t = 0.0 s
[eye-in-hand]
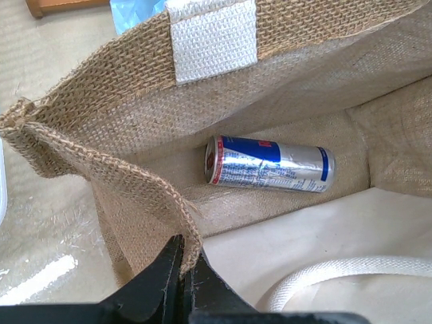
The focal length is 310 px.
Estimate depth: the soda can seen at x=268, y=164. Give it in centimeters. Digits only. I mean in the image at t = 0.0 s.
31.4
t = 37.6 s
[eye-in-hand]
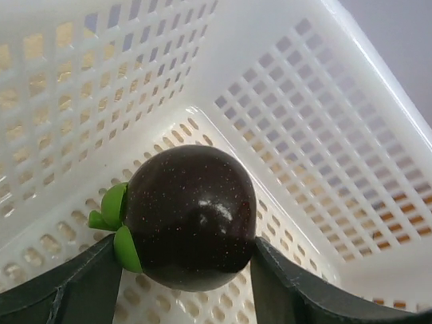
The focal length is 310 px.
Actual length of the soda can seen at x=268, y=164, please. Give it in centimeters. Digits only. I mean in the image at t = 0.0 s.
13.7
